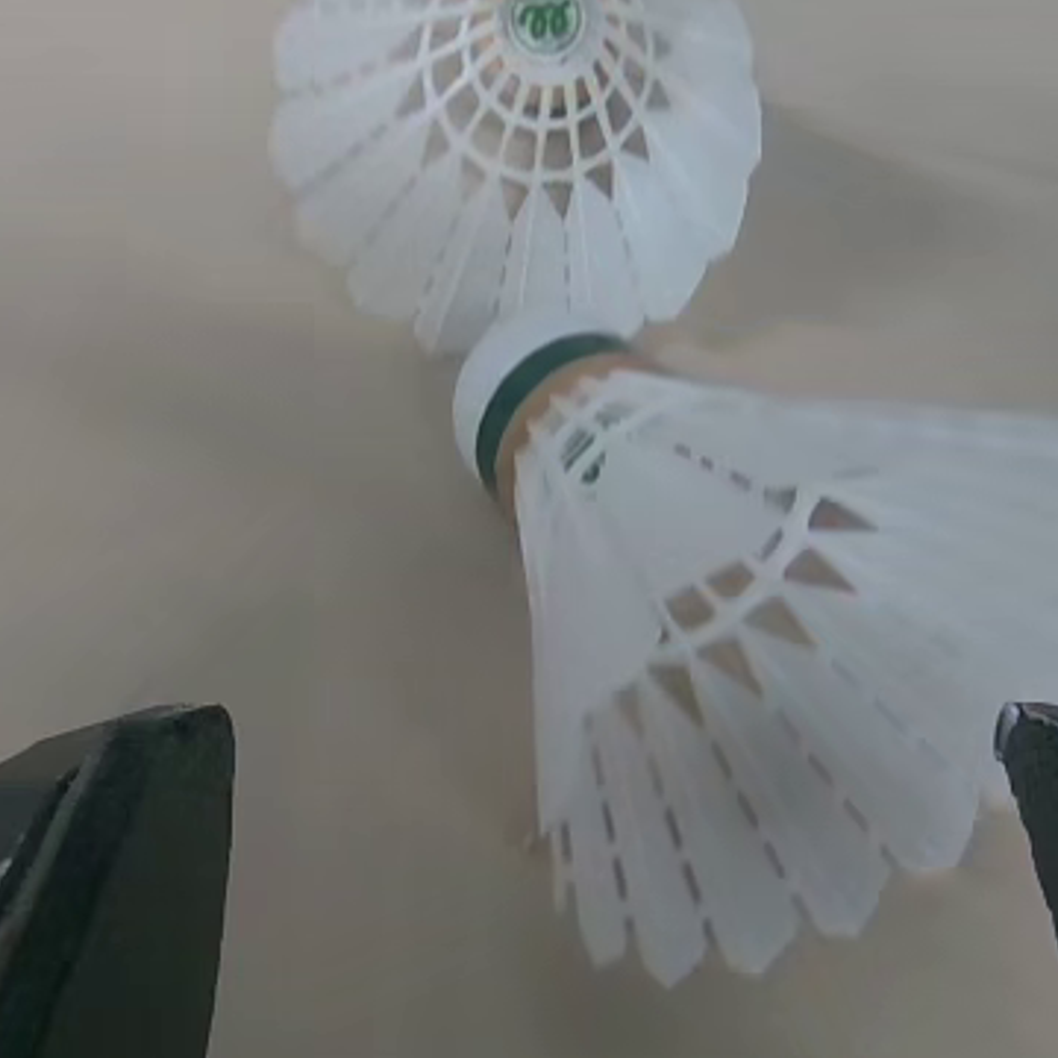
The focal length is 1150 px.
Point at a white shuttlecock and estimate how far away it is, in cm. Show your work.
Position in the image: (518, 124)
Endpoints: (274, 139), (759, 139)
Size in the image = 759 - 274 = 485 px
Physical size ≈ 7.6 cm
Distance from the camera = focal length · physical size / size in the image = 1150 · 7.6 / 485 = 18.0 cm
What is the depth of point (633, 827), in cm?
12.0
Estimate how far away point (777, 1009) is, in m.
0.113
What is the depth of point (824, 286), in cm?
17.9
